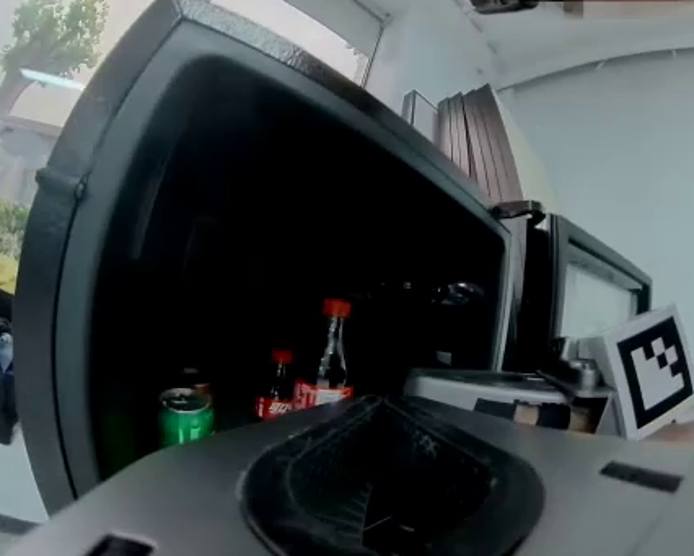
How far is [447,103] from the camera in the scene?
851 mm

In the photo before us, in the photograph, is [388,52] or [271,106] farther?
[388,52]

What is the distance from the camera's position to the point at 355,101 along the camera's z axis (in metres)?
0.129

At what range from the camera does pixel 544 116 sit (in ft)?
3.889

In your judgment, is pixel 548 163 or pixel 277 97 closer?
pixel 277 97

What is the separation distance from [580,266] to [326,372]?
1.102 ft

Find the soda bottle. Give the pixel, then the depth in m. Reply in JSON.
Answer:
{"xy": [331, 357], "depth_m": 0.239}

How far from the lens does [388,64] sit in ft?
3.114

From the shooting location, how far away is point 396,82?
870 millimetres

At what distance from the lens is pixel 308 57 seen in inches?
4.35

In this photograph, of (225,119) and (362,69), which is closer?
(225,119)

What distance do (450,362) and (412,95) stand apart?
1.058 metres

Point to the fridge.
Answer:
(70, 276)

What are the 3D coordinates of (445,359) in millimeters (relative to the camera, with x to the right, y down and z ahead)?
(120, 101, 278)

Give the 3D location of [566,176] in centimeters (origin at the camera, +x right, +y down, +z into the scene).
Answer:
(128.6, -62.3, 106.9)

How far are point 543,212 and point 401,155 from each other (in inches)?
7.70

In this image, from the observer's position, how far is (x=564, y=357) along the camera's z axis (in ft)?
0.413

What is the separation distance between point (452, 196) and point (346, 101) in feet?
0.370

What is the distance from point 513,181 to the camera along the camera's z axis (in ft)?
1.858

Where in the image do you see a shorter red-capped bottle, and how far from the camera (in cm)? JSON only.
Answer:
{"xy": [281, 383], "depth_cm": 31.5}
